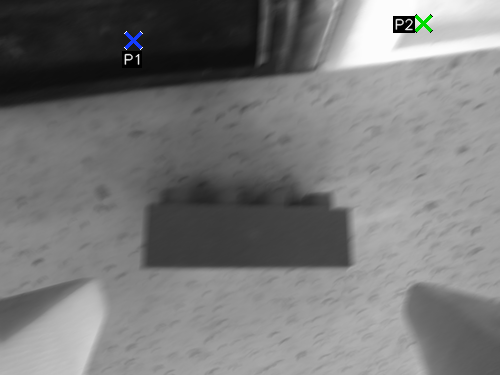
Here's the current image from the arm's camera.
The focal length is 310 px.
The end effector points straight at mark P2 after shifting 1 inch to the right and 3 inches up.
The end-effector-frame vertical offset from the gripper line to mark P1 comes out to 3 inches up.
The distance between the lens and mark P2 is 3 inches.
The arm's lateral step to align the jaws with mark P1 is 1 inch to the left.
